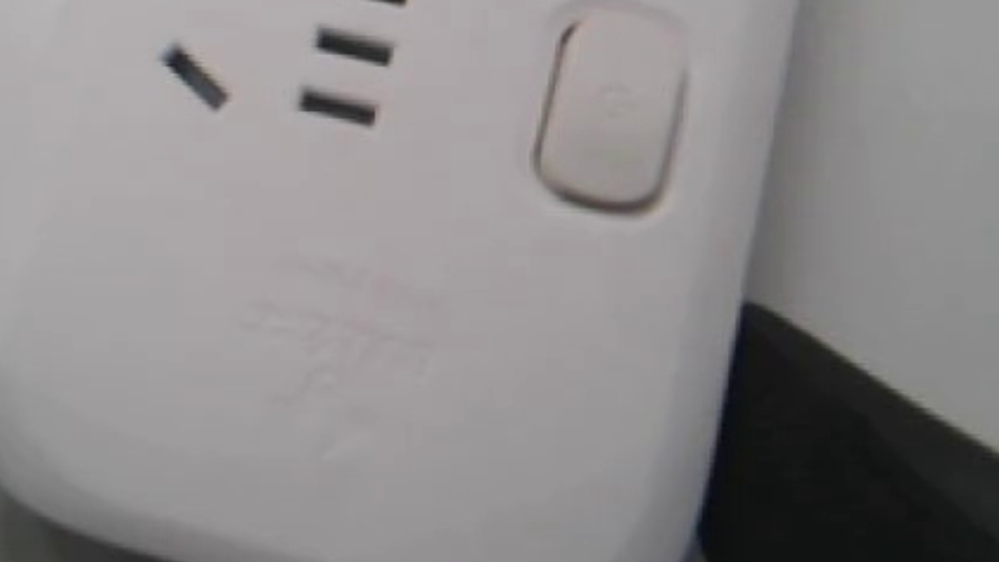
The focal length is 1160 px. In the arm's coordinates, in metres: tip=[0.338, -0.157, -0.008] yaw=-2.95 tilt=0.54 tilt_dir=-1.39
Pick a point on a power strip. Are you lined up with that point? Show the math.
Power strip: at (409, 207)
Spot straight below the gripper: (348, 438)
Error right in the picture: about 0.005 m
Error up in the picture: about 0.022 m
Picture right, in the arm's axes = (cos(yaw), sin(yaw)) = (cos(-2.95), sin(-2.95)) = (-0.982, -0.190)
Picture up, in the arm's axes = (-sin(yaw), cos(yaw)) = (0.190, -0.982)
Move = error right * picture right + error up * picture up = 0.005 * (-0.982, -0.190) + 0.022 * (0.190, -0.982) = (-0.001, -0.023) m
Target = tip + move = (0.338, -0.157) + (-0.001, -0.023) = (0.337, -0.180) m
Distance to move = sqrt((-0.001)^2 + (-0.023)^2) = 0.023 m
Lined up (within 0.02 m)? 0.023 >= 0.02, so no
